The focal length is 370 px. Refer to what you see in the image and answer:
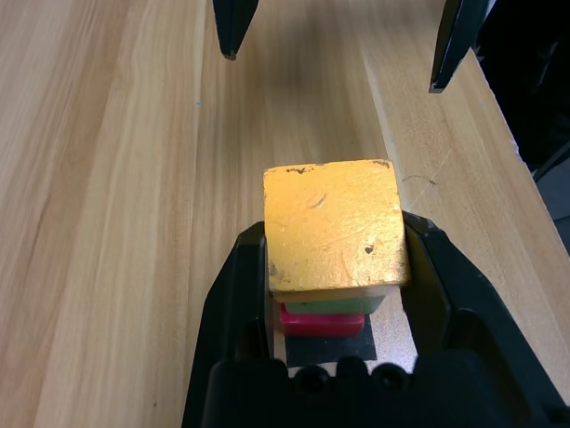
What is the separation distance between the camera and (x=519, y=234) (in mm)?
225

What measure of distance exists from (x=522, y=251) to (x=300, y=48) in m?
0.228

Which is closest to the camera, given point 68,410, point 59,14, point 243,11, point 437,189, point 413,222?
point 413,222

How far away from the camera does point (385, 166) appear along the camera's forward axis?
0.389ft

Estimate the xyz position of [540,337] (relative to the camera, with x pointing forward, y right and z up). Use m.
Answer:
(0.197, 0.137, -0.066)

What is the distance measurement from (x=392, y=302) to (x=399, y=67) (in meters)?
0.193

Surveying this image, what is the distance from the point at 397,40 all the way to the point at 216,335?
1.021ft

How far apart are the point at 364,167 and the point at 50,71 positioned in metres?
0.306

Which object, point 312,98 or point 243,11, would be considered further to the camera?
point 312,98

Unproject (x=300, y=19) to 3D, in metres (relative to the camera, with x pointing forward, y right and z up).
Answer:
(0.331, 0.014, 0.176)

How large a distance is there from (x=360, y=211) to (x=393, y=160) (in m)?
0.155

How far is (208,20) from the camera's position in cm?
33.4

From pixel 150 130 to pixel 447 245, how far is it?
0.778ft

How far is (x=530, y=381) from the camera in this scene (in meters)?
0.065

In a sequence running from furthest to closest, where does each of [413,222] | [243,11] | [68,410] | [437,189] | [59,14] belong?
[59,14]
[437,189]
[68,410]
[243,11]
[413,222]

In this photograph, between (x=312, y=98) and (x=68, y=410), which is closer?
(x=68, y=410)

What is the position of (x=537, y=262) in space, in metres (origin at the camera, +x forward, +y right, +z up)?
(0.216, 0.149, -0.029)

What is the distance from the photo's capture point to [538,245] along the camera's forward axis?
22.1cm

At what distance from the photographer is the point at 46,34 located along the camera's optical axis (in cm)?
32.4

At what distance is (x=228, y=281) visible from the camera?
9.6 cm

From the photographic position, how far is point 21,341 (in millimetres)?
204

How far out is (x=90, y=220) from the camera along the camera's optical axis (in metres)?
0.239

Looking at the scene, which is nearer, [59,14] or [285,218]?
[285,218]
